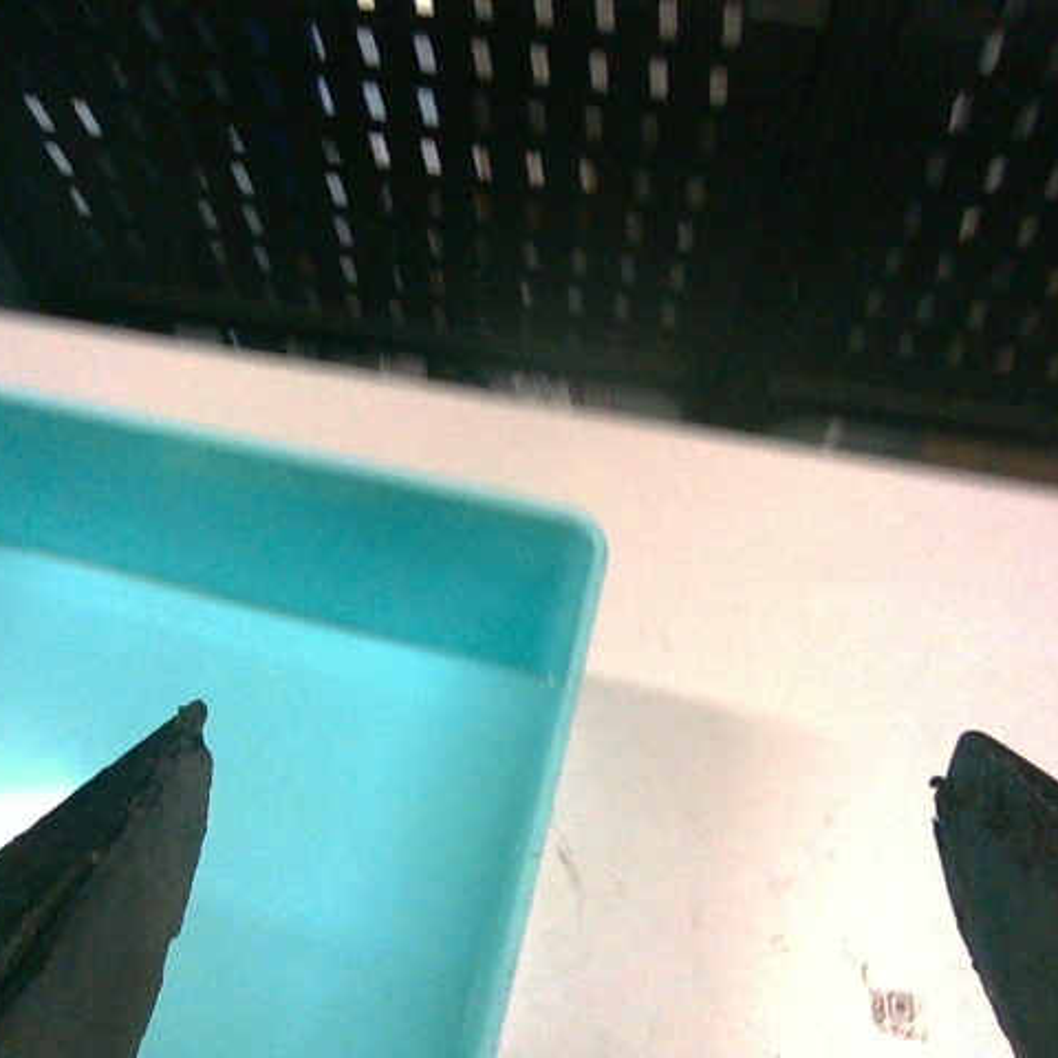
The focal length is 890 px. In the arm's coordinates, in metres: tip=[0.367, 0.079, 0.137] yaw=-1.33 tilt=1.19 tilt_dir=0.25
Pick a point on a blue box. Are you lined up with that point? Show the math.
Blue box: at (338, 772)
Where the gripper would land if lowered straight down: (536, 1048)
Gap right in the image ~ -0.070 m
Gap up in the image ~ 0.084 m
Image right, in the arm's axes = (cos(yaw), sin(yaw)) = (cos(-1.33), sin(-1.33)) = (0.238, -0.971)
Image up, in the arm's axes = (-sin(yaw), cos(yaw)) = (0.971, 0.238)
Move = gap right * image right + gap up * image up = -0.070 * (0.238, -0.971) + 0.084 * (0.971, 0.238) = (0.065, 0.088) m
Target = tip + move = (0.367, 0.079) + (0.065, 0.088) = (0.432, 0.167) m
Distance to move = sqrt(0.065**2 + 0.088**2) = 0.109 m
Lined up (within 0.02 m)? 0.109 >= 0.02, so no
